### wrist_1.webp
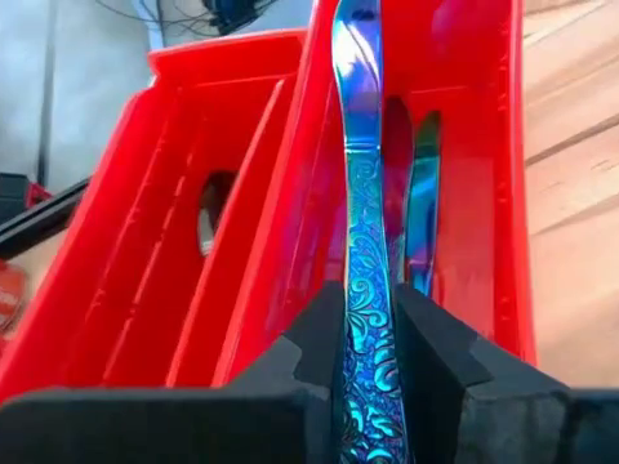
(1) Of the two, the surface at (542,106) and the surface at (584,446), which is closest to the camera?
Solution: The surface at (584,446).
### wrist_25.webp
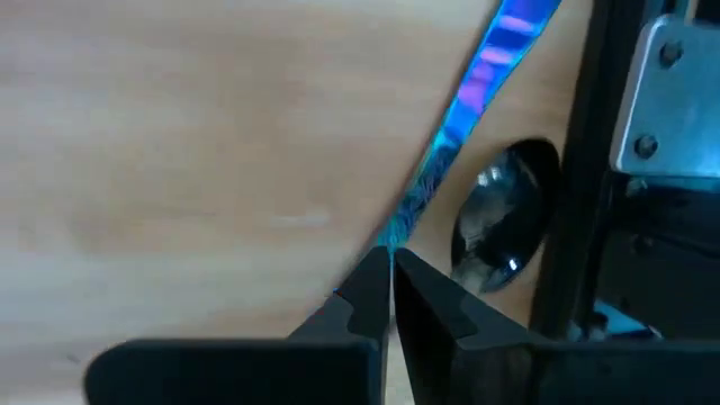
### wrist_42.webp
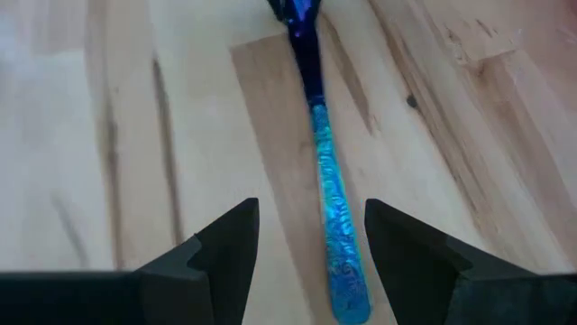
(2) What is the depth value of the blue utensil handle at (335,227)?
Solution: ~14.6 centimeters.
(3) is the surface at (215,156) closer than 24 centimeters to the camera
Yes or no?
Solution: Yes.
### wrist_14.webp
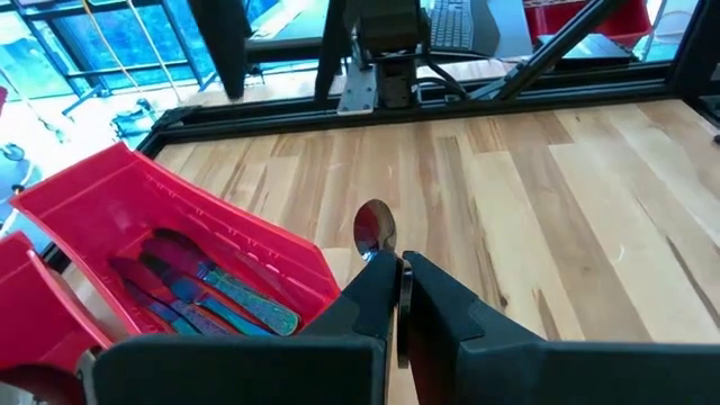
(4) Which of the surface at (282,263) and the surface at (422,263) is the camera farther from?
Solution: The surface at (282,263).
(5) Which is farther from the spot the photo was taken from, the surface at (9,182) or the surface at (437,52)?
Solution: The surface at (9,182).
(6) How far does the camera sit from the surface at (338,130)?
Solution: ~53.2 centimeters.
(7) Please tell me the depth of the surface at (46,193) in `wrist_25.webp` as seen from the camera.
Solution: ~10.4 centimeters.
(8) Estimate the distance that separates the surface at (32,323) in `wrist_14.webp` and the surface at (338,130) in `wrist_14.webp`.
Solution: ~39.3 centimeters.
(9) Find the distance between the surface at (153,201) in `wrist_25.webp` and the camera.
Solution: ~11.3 centimeters.
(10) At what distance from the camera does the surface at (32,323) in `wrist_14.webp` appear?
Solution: ~30.2 centimeters.
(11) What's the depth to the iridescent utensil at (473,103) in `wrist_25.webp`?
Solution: ~12.8 centimeters.
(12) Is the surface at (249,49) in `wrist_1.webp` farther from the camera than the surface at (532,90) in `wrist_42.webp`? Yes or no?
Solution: Yes.
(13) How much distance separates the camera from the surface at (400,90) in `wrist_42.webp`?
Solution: ~17.3 centimeters.
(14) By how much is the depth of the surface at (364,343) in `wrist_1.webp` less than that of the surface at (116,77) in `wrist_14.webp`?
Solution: 303.8 centimeters.
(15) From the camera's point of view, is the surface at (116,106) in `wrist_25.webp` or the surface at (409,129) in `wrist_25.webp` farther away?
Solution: The surface at (409,129) in `wrist_25.webp`.
